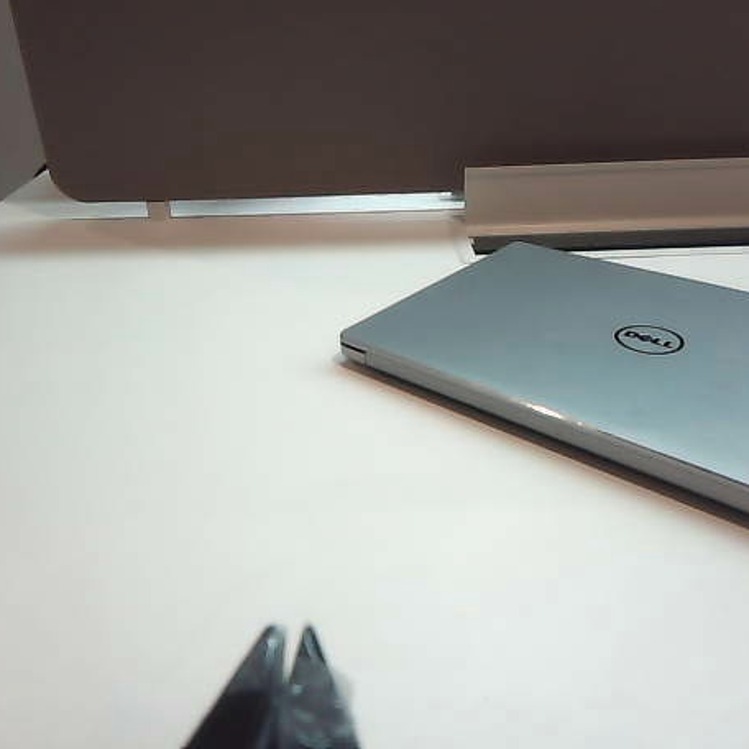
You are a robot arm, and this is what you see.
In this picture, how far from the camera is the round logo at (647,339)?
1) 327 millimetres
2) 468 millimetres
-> 2
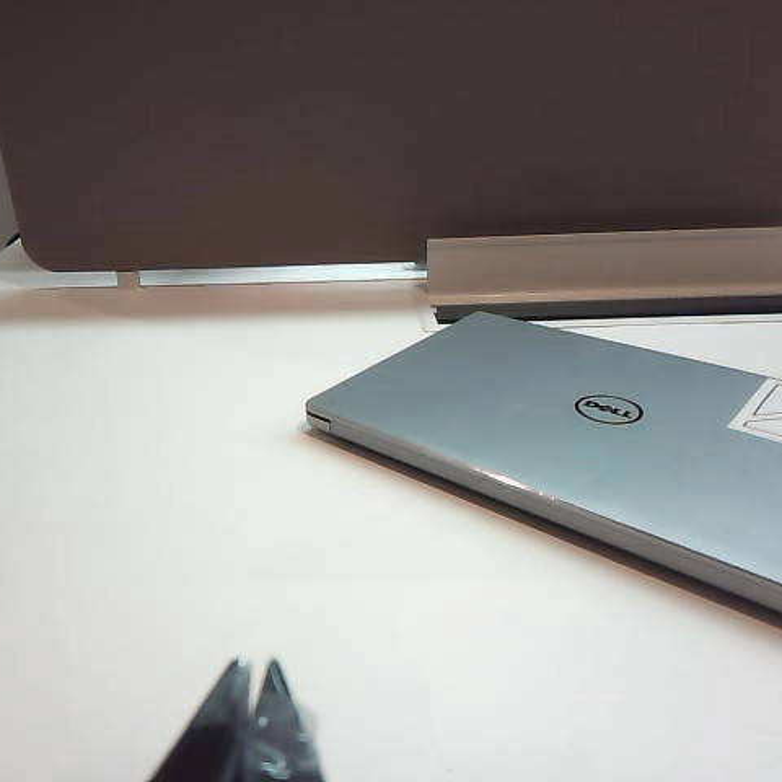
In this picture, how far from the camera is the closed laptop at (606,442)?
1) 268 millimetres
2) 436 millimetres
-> 2
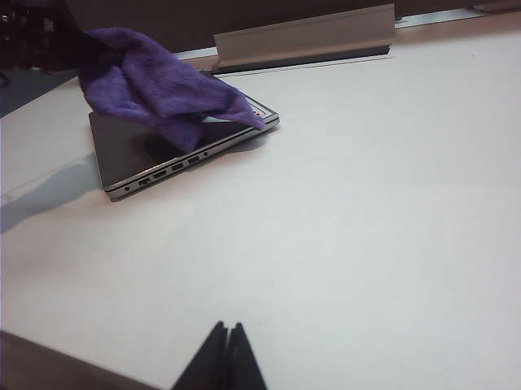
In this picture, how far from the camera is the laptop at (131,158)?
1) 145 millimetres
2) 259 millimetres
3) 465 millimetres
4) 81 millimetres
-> 3
